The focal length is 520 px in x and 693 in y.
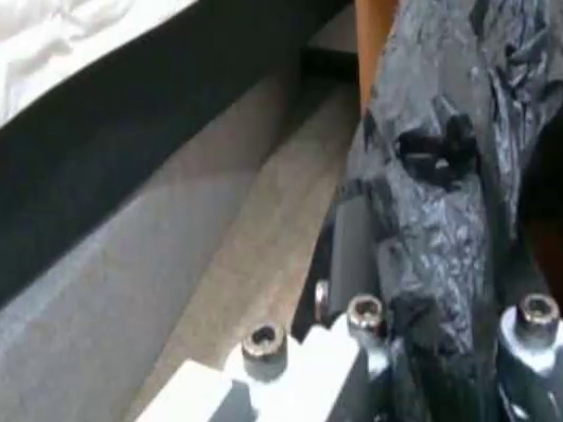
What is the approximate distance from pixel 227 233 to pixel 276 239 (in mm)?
79

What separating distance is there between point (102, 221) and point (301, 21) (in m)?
0.38

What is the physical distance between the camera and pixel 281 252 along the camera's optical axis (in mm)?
783

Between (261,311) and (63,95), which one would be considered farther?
(261,311)

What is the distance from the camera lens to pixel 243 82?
67.3cm

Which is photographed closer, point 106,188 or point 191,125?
point 106,188

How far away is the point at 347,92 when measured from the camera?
1.11 metres

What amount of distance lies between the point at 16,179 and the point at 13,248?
0.138 ft

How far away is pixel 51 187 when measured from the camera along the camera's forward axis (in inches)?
18.05

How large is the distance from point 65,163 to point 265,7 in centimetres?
30.7

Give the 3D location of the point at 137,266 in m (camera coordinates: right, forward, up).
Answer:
(-0.148, 0.582, -0.044)

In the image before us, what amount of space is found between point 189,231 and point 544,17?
603 millimetres

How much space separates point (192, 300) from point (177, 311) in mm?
50

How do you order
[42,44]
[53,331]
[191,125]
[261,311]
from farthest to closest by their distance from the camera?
[261,311], [191,125], [53,331], [42,44]

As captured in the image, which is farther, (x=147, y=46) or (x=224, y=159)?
(x=224, y=159)

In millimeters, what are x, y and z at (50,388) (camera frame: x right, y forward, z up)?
(-195, 488, -114)

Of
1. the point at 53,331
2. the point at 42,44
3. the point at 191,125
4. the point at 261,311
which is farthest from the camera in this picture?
the point at 261,311

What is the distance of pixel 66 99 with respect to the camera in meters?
0.45

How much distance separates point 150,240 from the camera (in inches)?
23.62

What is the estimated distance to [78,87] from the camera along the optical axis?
456 mm

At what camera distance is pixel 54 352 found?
0.49 m

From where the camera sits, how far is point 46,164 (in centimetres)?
44.9

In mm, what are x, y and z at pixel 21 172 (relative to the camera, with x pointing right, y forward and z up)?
(-194, 432, 23)
